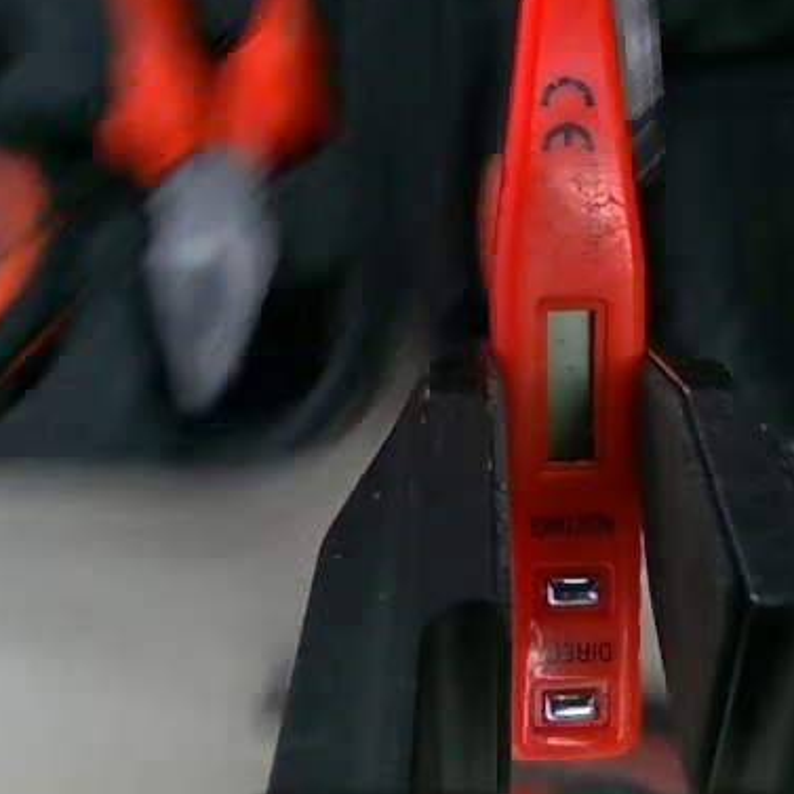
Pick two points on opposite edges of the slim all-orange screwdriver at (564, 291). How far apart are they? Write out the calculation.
Real size ≈ 1.7 cm
Endpoints: (489, 293), (645, 289)
Size in pixels = √((645 − 489)² + (293 − 289)²) = 156 px
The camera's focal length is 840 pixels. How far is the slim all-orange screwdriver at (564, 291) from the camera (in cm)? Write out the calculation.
Depth = focal length × real size ÷ size in pixels = 840 × 1.7 ÷ 156 = 9.2 cm
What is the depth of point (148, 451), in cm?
15.2
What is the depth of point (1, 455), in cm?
15.4
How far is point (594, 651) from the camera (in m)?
0.10
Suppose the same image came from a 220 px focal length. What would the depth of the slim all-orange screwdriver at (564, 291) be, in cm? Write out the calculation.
Depth = focal length × real size ÷ size in pixels = 220 × 1.7 ÷ 156 = 2.4 cm
